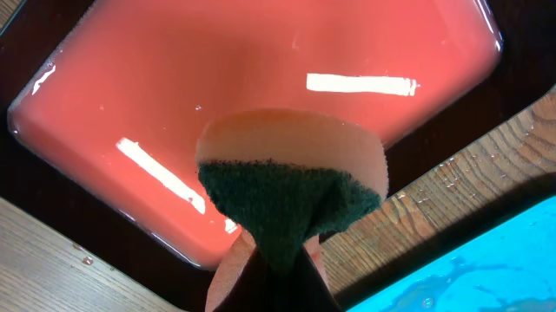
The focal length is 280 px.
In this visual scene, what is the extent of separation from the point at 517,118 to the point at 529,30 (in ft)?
0.234

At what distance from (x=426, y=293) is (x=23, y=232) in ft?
1.107

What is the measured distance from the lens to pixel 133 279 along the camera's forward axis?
17.8 centimetres

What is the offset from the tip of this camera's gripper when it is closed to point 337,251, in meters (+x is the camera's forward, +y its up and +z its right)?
(0.137, -0.045, 0.049)

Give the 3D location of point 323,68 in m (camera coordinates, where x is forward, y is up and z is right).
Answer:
(0.163, 0.051, 0.026)

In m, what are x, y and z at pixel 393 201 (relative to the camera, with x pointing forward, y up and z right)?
(0.212, -0.034, 0.087)

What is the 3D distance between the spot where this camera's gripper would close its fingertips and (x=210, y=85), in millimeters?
110

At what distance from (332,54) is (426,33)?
0.053 metres

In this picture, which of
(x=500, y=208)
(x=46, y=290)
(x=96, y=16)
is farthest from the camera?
(x=46, y=290)

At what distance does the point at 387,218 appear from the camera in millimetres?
219

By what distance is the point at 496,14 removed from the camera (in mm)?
148

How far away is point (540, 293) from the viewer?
0.841ft

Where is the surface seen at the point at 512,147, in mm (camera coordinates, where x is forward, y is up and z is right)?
(196, 6, 164)

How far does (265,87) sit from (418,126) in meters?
0.099

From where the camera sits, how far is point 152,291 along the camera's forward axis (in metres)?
0.184

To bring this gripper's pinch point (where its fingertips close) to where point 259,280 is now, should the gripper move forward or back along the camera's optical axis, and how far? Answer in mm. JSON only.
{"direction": "back", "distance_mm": 28}

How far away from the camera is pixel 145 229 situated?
207 mm

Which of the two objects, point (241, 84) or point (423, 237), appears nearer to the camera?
point (241, 84)

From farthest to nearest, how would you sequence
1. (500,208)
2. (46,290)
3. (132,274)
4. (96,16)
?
(46,290) → (500,208) → (132,274) → (96,16)

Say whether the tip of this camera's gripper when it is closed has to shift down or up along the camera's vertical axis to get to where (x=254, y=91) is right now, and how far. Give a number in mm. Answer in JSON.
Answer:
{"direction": "up", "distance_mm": 73}

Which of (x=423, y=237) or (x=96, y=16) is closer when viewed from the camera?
(x=96, y=16)

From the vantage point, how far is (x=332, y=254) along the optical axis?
233 millimetres

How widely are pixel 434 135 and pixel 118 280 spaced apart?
26.7 centimetres

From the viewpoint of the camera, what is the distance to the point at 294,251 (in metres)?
0.075

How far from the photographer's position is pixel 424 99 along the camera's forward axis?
171 mm

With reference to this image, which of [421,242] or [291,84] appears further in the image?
[421,242]
